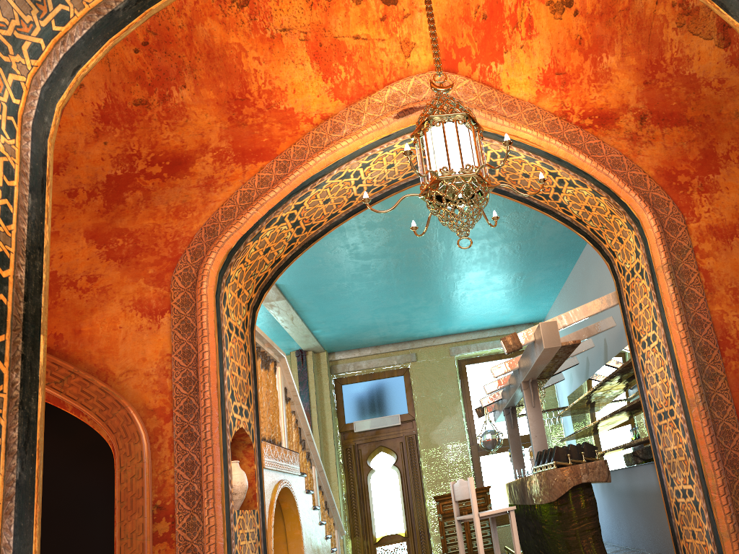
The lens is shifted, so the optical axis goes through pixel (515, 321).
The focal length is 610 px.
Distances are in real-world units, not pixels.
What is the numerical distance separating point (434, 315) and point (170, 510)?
23.7 ft

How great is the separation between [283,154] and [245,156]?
0.31m

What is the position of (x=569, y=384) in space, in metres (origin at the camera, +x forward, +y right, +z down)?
(11.58, 0.99, 1.19)

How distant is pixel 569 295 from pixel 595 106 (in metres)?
5.27

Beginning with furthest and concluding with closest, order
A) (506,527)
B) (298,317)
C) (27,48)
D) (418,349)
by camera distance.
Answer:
(418,349) → (506,527) → (298,317) → (27,48)

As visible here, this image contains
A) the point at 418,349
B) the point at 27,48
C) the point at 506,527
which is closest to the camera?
the point at 27,48

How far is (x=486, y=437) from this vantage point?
30.4 feet

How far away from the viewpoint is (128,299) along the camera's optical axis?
466 cm

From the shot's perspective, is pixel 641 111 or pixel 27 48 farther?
pixel 641 111

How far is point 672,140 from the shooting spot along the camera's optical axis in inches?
222

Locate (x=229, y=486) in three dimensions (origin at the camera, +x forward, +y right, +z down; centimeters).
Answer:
(456, -211, 123)

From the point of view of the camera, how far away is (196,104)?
5.05m

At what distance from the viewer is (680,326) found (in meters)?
5.03

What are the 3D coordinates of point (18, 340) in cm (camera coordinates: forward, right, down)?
(238, -193, 7)

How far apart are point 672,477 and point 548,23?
4.20m

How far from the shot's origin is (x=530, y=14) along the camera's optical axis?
5314 millimetres

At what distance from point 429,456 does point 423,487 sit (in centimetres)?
64

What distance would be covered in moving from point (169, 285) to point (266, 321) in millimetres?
5379

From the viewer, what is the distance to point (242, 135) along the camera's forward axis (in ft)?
16.9

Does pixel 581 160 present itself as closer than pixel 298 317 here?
Yes

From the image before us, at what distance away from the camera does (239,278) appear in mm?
5256

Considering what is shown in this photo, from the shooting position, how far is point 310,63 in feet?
16.8

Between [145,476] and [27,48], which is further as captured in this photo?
[145,476]
